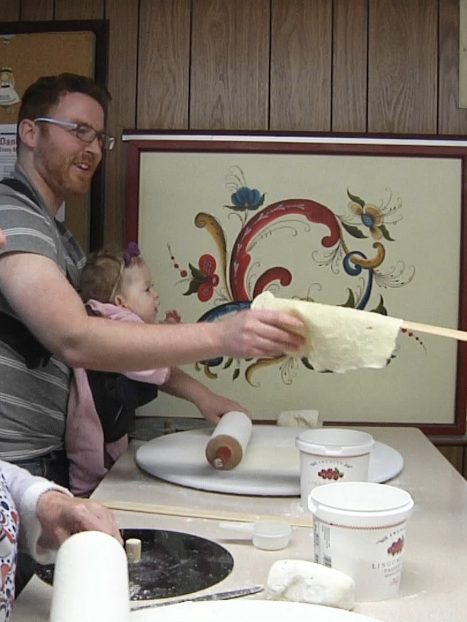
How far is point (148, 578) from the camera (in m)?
1.398
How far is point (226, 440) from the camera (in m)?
1.969
